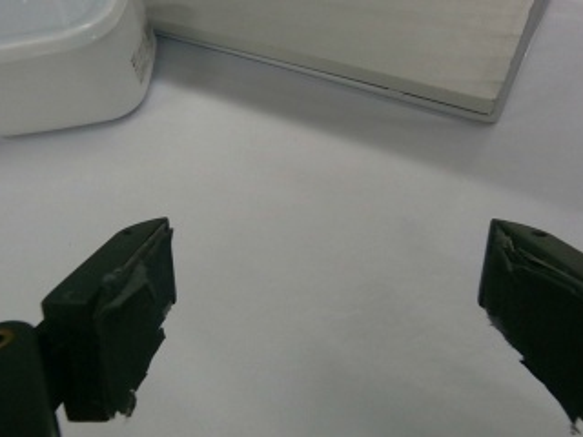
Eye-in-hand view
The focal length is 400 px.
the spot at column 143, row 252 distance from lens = 8.2 cm
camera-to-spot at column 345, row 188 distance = 20.7 cm
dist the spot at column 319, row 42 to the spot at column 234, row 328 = 19.1 cm
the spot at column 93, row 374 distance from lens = 6.6 cm
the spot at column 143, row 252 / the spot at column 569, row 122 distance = 23.6 cm
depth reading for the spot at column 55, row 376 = 6.6 cm
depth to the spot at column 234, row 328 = 17.0 cm
